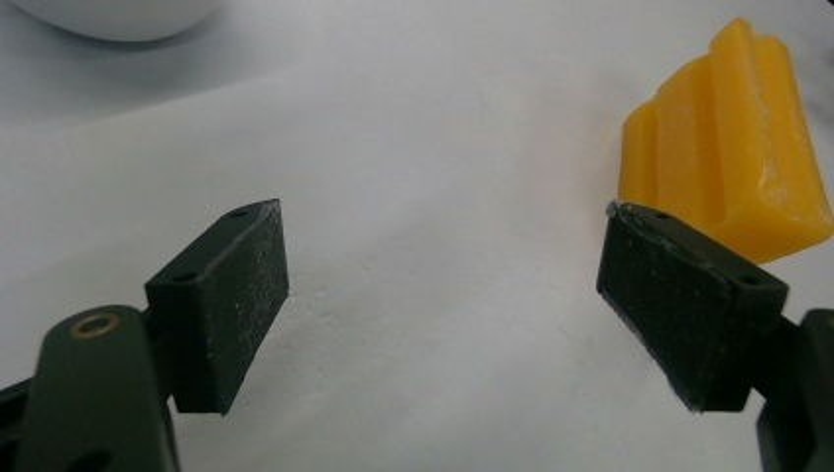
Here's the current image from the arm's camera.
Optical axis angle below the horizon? approximately 58 deg
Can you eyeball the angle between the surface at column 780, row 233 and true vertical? approximately 14 deg
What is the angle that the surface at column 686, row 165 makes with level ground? approximately 88 deg
